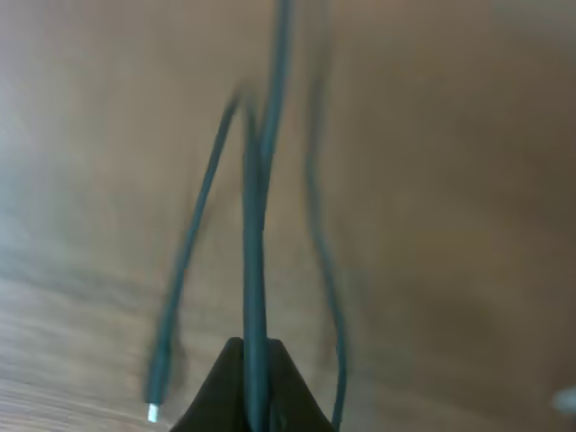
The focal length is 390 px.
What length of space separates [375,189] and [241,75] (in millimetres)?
103

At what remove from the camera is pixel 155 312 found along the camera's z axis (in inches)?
7.17

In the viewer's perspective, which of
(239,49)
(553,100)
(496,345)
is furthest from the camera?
(553,100)

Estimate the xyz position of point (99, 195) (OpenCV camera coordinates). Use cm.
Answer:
(-9.2, -1.0, 18.3)

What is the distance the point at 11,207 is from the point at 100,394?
95 millimetres

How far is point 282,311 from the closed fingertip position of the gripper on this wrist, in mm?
110

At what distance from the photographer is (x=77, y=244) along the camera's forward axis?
0.17 metres

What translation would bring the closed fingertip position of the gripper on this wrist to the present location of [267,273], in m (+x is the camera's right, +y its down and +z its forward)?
(-0.003, -0.005, 0.110)

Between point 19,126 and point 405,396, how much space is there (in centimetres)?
24.4

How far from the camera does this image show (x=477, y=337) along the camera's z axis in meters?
0.24

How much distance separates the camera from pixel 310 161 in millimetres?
226

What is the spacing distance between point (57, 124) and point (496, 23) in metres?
0.30

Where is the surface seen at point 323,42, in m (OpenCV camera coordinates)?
(0.022, -0.108, 0.245)

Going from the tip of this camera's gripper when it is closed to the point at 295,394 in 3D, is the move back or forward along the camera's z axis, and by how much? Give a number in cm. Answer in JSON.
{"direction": "back", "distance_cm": 2.9}

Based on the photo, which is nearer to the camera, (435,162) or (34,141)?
(34,141)

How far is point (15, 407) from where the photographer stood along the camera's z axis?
0.16 m

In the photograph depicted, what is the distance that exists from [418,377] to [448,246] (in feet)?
0.26

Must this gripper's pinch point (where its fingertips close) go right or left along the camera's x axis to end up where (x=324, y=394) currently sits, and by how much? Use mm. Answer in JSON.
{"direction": "right", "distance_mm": 27}

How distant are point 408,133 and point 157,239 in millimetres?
168

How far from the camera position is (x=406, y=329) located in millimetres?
227

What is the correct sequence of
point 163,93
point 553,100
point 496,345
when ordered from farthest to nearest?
point 553,100, point 496,345, point 163,93

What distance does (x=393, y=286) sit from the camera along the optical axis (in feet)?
0.75

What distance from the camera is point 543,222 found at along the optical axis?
0.28 m

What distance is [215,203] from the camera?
202 millimetres

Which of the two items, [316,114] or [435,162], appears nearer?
[316,114]

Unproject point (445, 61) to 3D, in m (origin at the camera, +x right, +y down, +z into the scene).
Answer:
(0.108, -0.106, 0.276)
